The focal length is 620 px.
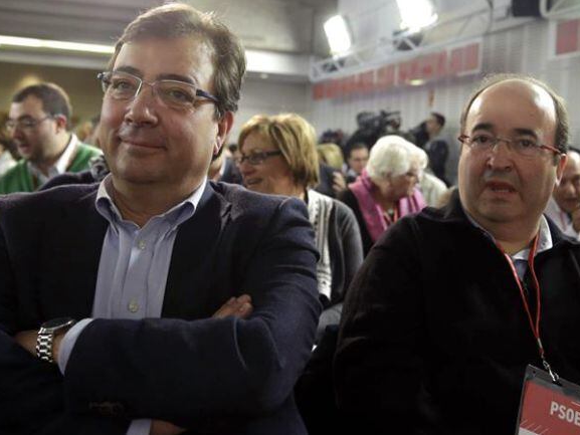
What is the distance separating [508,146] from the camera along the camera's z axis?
1493 mm

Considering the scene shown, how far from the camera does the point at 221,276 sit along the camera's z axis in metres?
1.26

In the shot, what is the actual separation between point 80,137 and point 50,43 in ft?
13.8

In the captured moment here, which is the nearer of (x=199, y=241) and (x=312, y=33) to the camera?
(x=199, y=241)

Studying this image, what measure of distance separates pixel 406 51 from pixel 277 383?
875 cm

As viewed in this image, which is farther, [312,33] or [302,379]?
[312,33]

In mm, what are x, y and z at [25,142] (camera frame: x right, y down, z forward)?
(-1341, -382, 3154)

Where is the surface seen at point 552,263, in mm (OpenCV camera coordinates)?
(646, 114, 1519)

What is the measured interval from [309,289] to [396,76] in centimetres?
914

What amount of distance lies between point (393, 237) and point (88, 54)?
12.3 m

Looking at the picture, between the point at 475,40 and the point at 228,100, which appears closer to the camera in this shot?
the point at 228,100

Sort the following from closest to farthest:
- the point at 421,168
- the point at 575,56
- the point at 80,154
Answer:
the point at 80,154
the point at 421,168
the point at 575,56

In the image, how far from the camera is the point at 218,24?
1.33 meters

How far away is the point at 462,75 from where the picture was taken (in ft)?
26.9

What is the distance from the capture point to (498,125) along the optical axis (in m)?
1.50

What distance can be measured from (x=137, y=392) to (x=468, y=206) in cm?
91

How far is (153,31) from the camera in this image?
4.11ft

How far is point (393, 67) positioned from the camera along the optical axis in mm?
9999

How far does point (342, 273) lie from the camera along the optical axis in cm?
248

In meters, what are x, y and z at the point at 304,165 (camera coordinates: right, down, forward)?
(0.06, -0.23, 2.68)

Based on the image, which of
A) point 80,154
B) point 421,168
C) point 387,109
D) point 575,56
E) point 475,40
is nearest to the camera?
point 80,154

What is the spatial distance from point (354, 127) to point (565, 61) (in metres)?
5.73

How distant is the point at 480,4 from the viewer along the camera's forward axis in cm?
771
